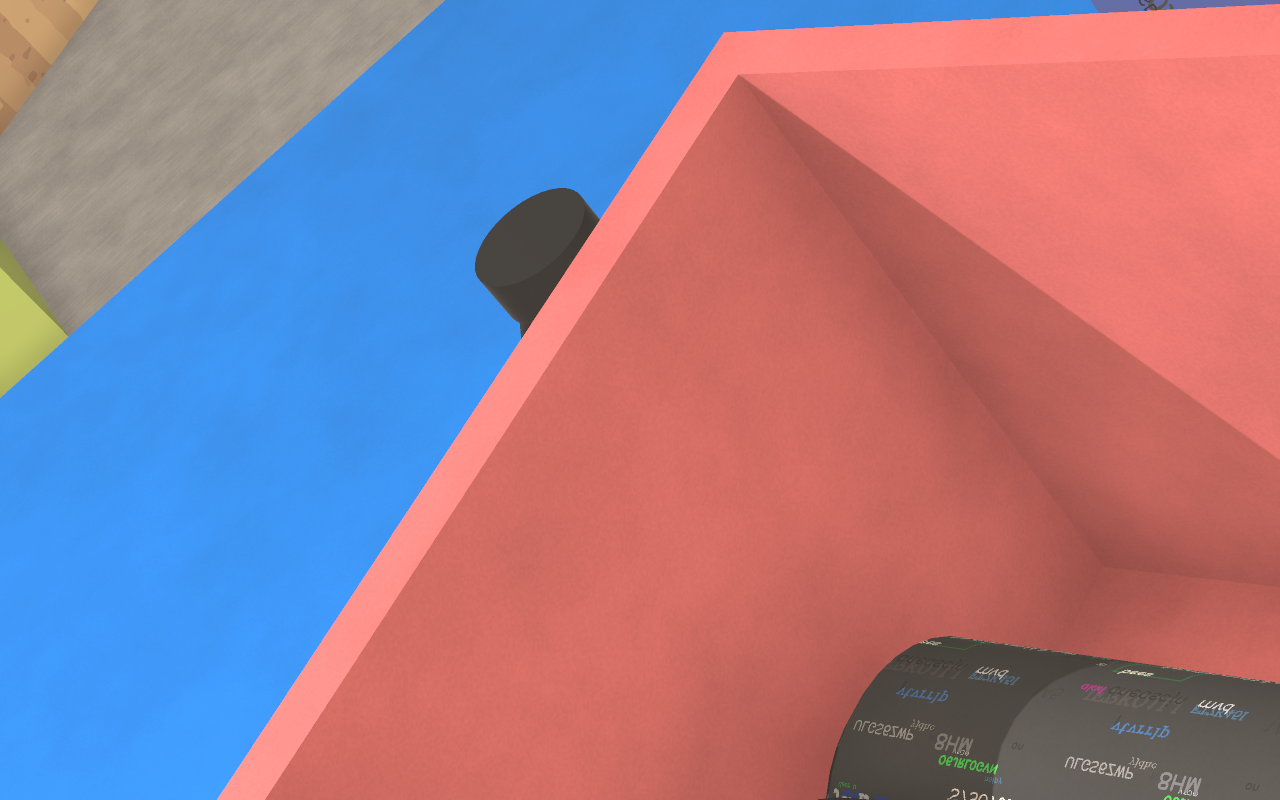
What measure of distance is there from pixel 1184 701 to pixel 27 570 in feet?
1.703

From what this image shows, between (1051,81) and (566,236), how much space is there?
0.483 ft

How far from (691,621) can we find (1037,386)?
0.099 meters

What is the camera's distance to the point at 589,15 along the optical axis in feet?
3.374

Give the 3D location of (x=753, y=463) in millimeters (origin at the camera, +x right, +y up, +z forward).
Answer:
(24, -13, 622)

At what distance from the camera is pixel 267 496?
939 millimetres

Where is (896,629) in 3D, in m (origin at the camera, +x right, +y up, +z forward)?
(0.056, -0.050, 0.656)

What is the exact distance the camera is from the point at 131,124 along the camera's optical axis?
11.048 feet

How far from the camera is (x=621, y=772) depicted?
601 mm

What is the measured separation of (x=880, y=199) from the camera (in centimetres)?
62.4

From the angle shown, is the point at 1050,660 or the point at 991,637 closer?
the point at 1050,660

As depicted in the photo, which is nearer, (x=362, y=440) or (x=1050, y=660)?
(x=1050, y=660)

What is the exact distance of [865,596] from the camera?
649mm

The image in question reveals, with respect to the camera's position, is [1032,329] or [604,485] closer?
[604,485]

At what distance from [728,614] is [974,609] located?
0.079 meters

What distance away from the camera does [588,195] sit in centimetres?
95.1

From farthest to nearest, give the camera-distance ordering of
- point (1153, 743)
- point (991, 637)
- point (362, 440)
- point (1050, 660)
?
point (362, 440) > point (991, 637) > point (1050, 660) > point (1153, 743)

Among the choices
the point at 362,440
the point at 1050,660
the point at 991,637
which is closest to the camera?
the point at 1050,660

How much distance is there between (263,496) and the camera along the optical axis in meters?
0.940

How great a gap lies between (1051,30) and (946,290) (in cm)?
9.2

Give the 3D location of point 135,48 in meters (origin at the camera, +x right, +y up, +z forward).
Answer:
(-0.589, 0.411, 3.499)

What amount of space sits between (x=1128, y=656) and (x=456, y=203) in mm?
377

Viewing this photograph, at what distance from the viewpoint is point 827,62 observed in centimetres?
59.8
